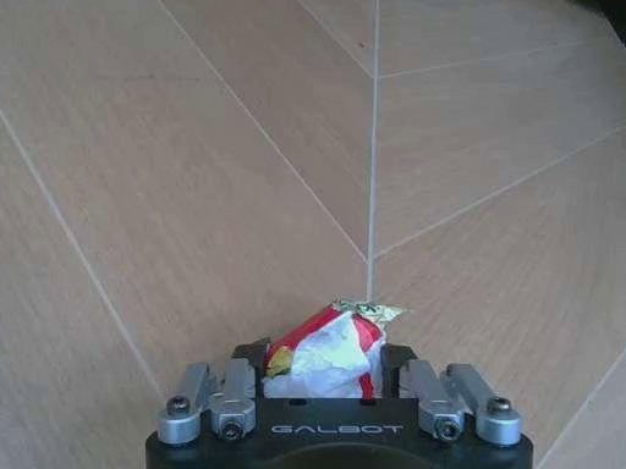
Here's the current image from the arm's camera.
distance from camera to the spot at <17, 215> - 220 mm
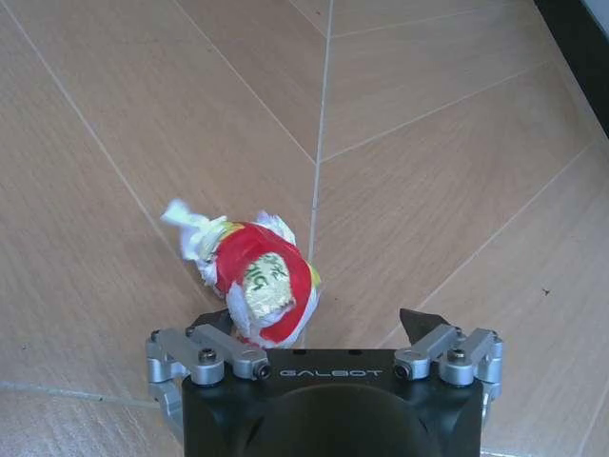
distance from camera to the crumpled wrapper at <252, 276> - 184 mm
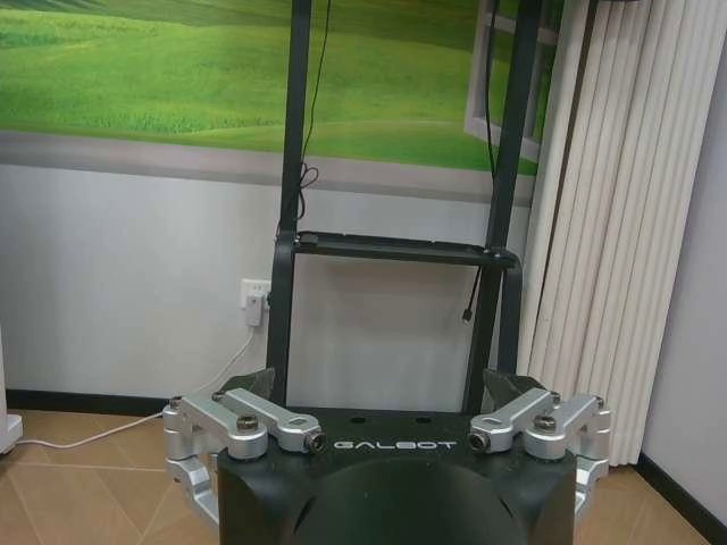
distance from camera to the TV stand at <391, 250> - 928 mm
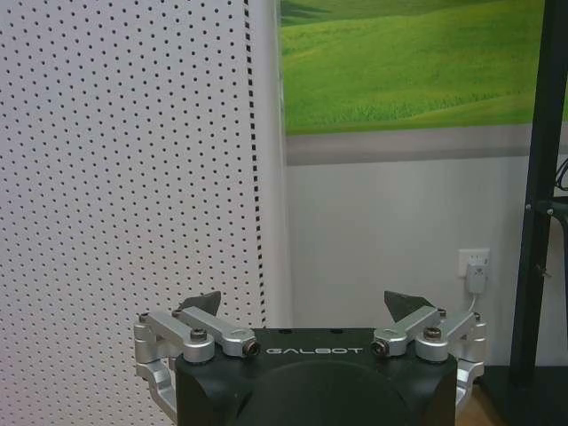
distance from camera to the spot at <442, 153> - 947 mm
